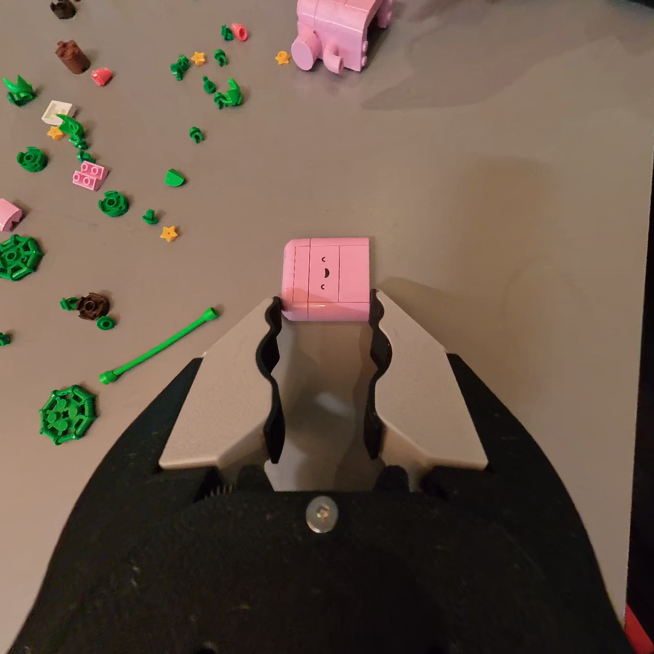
(1) depth from camera for pixel column 25, row 231
I need it in centimeters. Number only.
Solution: 17.4
(2) I want to know how far pixel column 8, row 481 is from pixel column 178, row 436. I need it in centimeters. Number only.
Solution: 15.8
(3) Camera-to-pixel column 530, row 43 range, in centimeters? Number only.
Solution: 18.2
(4) Where along the depth axis is pixel column 420, row 30, counting from the camera, in centimeters? Number only.
Solution: 19.0
(5) How far off is pixel column 271, row 27 from pixel column 530, row 43, in centimeters? Number only.
Solution: 17.8
